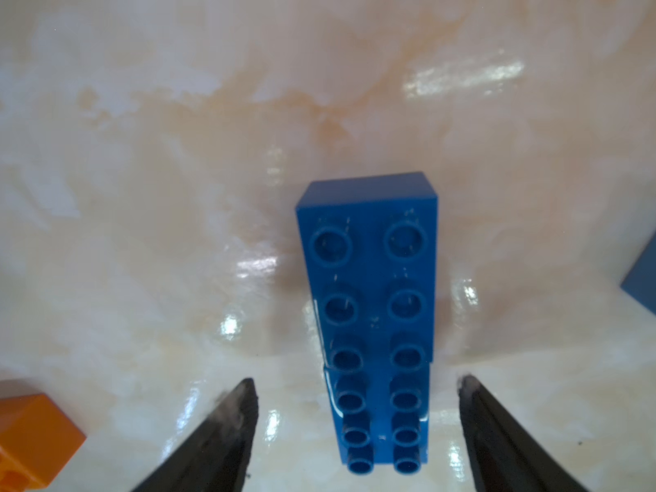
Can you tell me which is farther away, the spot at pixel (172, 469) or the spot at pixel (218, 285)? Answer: the spot at pixel (218, 285)
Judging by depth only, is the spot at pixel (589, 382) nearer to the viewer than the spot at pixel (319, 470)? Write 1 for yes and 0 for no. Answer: 1
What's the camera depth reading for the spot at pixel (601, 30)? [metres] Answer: roughly 0.056 m
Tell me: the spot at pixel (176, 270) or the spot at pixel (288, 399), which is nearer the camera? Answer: the spot at pixel (176, 270)
